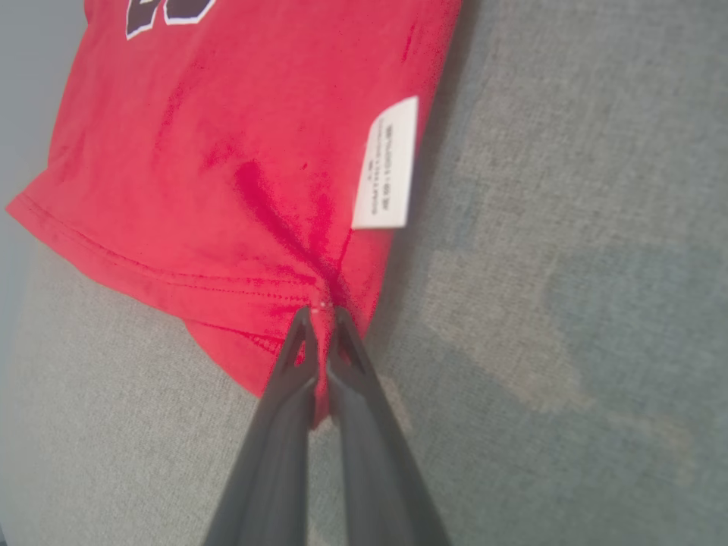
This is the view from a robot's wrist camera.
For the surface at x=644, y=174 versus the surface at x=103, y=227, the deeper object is the surface at x=103, y=227.
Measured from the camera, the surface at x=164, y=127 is 18.2 cm away.
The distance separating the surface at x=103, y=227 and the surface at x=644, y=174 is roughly 24.2 cm.
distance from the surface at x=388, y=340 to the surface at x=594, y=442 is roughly 6.6 cm
